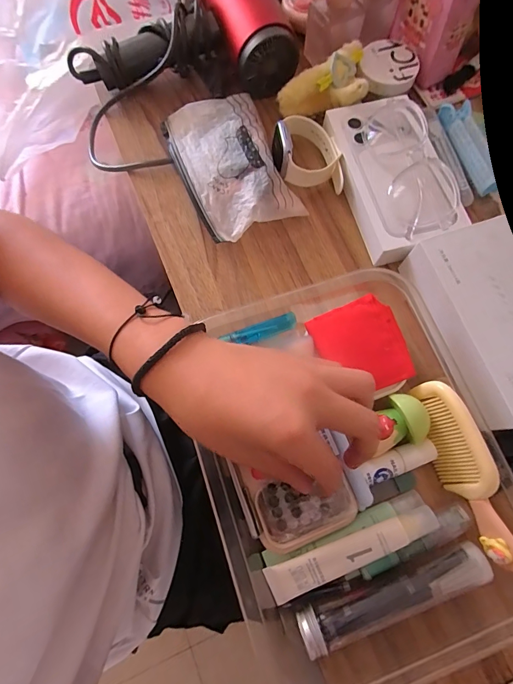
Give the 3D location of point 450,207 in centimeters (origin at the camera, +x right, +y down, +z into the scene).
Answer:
(16.8, -11.7, 31.2)

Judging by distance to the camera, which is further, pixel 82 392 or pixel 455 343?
pixel 82 392

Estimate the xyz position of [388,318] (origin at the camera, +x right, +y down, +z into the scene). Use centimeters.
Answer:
(10.8, -2.0, 29.6)

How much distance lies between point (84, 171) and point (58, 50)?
16.3cm

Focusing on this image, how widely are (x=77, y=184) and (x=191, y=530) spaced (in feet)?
1.812

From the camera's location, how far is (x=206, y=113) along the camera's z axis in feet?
1.238

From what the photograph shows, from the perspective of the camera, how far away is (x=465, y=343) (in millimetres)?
288

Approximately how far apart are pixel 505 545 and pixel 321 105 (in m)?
0.428

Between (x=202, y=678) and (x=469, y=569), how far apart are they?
0.860 metres

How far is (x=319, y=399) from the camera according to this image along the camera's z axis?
204 mm

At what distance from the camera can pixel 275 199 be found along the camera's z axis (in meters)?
0.343

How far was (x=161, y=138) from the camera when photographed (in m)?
0.392

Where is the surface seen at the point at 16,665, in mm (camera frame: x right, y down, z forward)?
(-125, 168, 188)

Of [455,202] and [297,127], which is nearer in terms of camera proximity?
[455,202]

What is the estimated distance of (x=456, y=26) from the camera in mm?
351

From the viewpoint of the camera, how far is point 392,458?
27.9cm

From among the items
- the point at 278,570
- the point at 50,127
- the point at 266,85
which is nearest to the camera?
the point at 278,570

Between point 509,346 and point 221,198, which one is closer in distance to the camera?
point 509,346

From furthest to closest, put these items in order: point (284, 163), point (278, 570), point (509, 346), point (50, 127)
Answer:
1. point (50, 127)
2. point (284, 163)
3. point (509, 346)
4. point (278, 570)

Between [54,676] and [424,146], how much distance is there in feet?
1.573

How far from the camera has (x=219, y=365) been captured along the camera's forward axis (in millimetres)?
217

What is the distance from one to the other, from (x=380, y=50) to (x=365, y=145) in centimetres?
13.1

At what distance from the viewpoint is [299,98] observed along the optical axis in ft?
1.229
